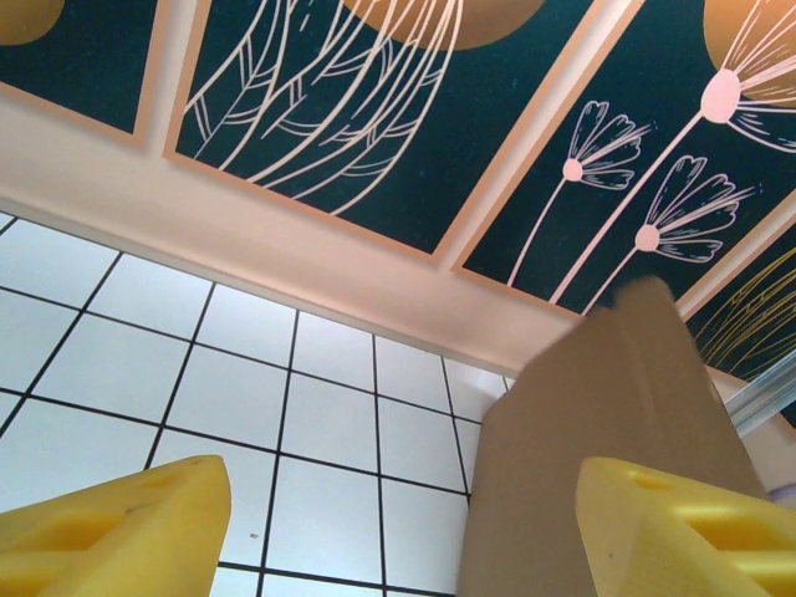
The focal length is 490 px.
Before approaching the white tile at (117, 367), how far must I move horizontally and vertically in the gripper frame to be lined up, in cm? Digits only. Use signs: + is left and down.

(24.4, 16.8)

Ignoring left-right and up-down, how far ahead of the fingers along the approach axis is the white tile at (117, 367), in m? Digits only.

0.284

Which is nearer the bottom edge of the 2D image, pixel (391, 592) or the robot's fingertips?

pixel (391, 592)

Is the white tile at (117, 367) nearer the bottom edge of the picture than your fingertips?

no

